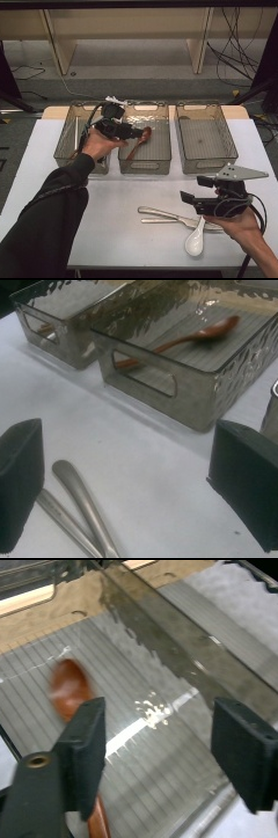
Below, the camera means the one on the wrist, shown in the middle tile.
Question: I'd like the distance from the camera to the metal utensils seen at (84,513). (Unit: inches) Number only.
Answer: 8.9

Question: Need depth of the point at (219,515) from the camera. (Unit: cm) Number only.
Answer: 22.2

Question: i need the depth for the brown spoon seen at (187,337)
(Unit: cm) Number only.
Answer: 37.7

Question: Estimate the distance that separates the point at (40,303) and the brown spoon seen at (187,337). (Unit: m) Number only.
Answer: 0.245

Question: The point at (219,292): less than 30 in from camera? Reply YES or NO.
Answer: YES.

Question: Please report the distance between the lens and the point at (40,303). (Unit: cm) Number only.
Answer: 42.3

